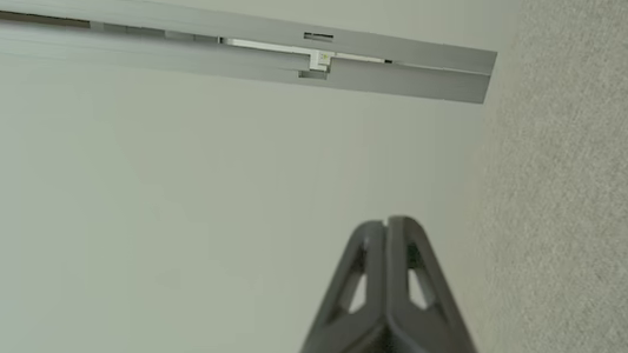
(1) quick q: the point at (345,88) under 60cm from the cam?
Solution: no
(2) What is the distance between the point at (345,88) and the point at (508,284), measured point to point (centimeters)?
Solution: It's about 47.5cm.
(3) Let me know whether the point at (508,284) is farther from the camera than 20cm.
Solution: yes
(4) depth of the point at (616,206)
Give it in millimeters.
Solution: It's roughly 220mm from the lens.
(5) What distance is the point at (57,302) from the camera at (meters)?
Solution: Approximately 0.955m.
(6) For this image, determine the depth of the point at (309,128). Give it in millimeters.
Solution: Approximately 784mm.
